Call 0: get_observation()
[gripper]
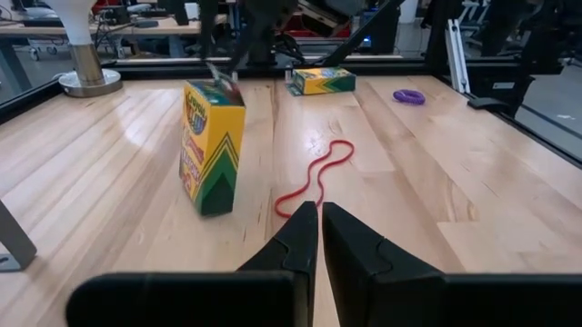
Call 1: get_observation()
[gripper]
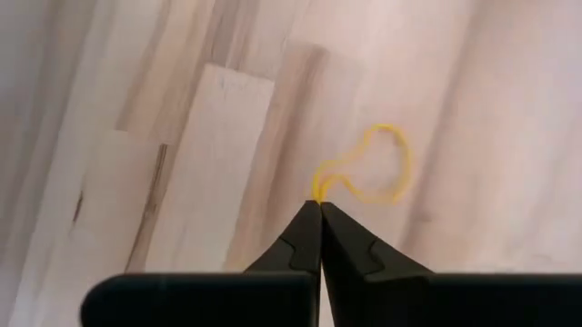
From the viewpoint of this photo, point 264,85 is 6.5 in away.
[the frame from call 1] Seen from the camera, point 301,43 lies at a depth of 6.5 in.
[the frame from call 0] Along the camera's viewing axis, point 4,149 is 14.1 in out.
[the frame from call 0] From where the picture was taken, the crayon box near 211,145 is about 8.6 in away.
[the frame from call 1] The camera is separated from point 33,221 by 6.7 in.
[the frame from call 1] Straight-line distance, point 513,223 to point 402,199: 2.5 in.
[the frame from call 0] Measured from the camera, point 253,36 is 9.0 in away.
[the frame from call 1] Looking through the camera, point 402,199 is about 6.5 in away.
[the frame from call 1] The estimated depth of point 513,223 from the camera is 6.4 in.
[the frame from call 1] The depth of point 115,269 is 6.7 in.
